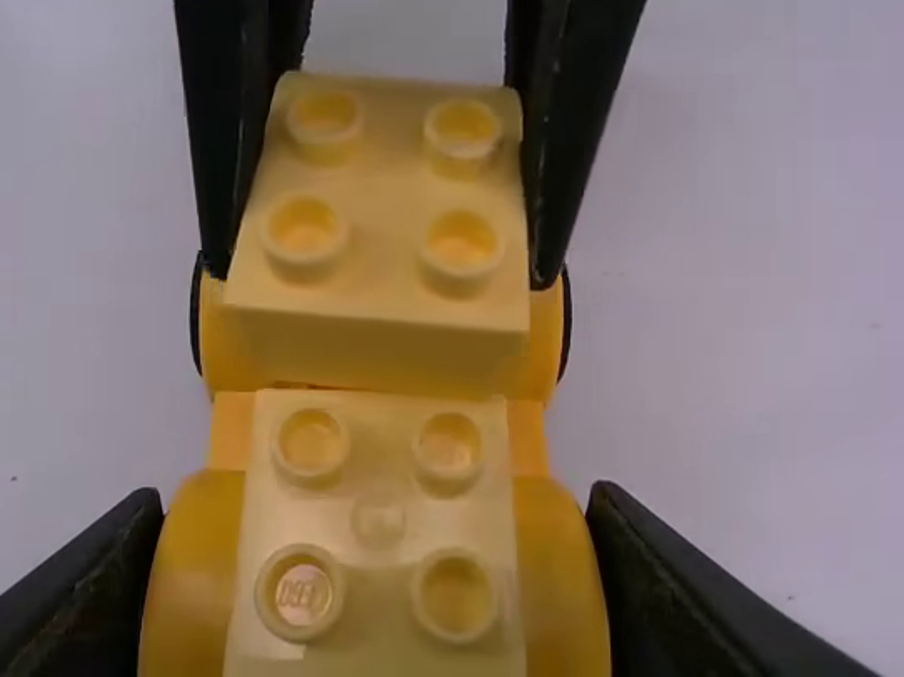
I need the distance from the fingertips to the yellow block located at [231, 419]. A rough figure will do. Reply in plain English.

The fingertips are 0.03 m from the yellow block located at [231, 419].

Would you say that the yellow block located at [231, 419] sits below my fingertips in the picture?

No.

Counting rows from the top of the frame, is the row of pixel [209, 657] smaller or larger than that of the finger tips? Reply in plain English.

The row number is larger for pixel [209, 657].

